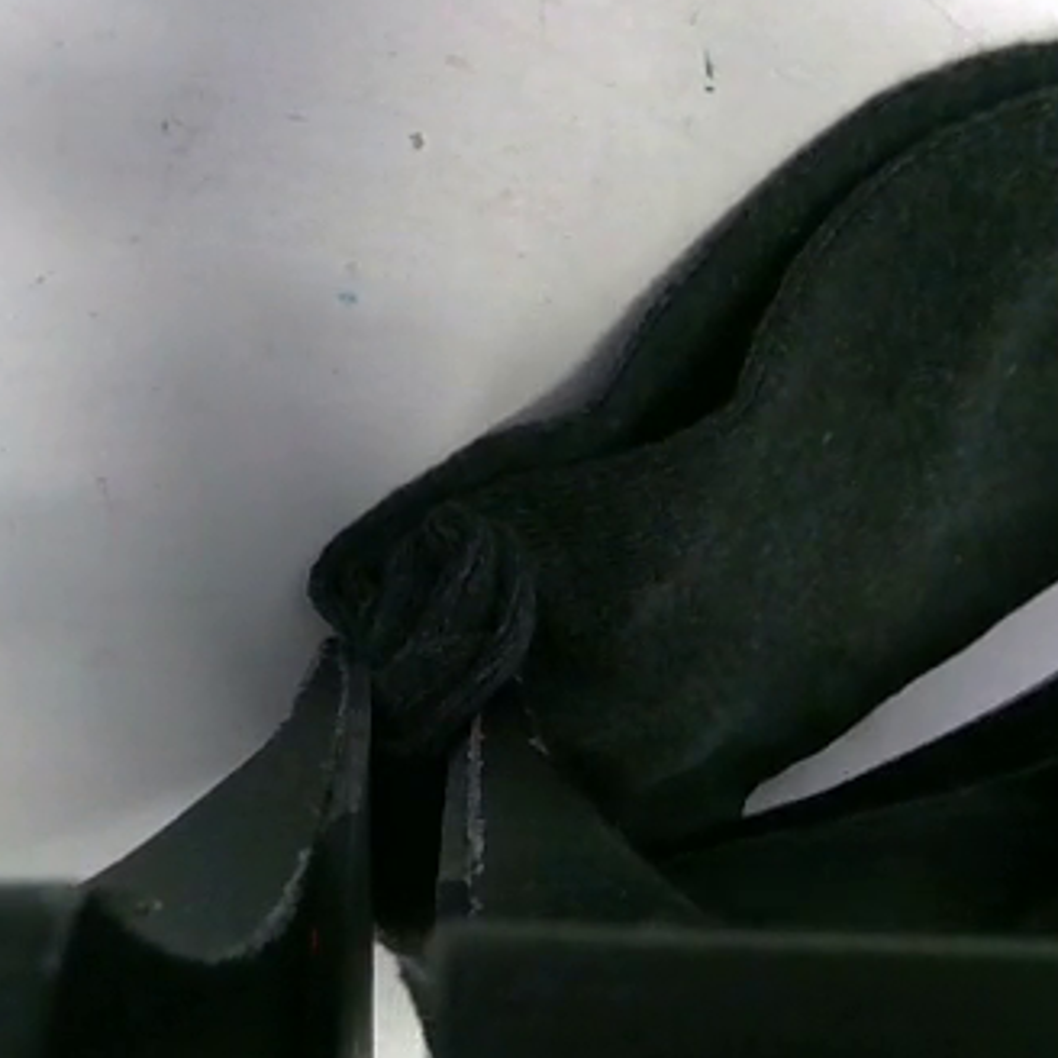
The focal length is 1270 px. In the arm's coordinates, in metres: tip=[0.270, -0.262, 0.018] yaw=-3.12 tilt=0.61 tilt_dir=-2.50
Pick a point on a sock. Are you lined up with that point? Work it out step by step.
Sock: pixel (1020, 340)
Going straight down, the gripper lands at: (393, 628)
Error right in the image ≈ 0.088 m
Error up in the image ≈ 0.025 m
Image right, in the arm's axes = (cos(yaw), sin(yaw)) = (cos(-3.12), sin(-3.12)) = (-1.000, -0.022)
Image up, in the arm's axes = (-sin(yaw), cos(yaw)) = (0.022, -1.000)
Move = error right · image right + error up · image up = 0.088 · (-1.000, -0.022) + 0.025 · (0.022, -1.000) = (-0.087, -0.027) m
New position = tip + move = (0.270, -0.262) + (-0.087, -0.027) = (0.183, -0.289) m
Length of the move = √((-0.087)² + (-0.027)²) = 0.091 m
Lined up (within 0.02 m)? 0.091 ≥ 0.02, so no
